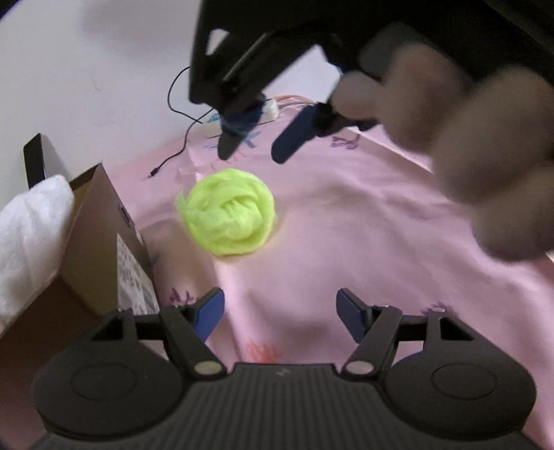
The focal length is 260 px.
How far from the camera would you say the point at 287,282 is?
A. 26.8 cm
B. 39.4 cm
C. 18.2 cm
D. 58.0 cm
C.
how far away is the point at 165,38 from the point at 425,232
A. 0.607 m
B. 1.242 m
A.
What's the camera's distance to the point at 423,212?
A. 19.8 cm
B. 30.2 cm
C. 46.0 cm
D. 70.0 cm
A.
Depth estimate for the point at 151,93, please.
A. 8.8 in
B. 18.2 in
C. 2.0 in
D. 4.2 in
B.
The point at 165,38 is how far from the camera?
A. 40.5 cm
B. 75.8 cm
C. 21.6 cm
A.
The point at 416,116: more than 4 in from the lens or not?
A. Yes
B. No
B.
